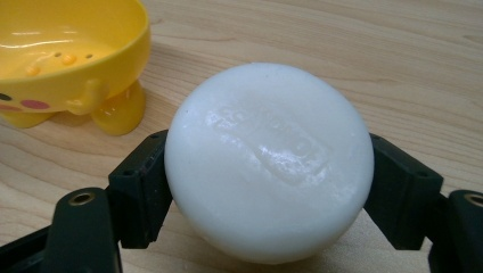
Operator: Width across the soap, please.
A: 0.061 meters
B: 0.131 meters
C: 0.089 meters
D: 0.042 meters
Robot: A
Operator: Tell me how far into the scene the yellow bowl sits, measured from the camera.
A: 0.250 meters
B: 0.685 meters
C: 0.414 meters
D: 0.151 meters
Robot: D
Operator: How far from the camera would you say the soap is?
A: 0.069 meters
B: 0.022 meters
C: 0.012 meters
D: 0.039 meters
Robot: A
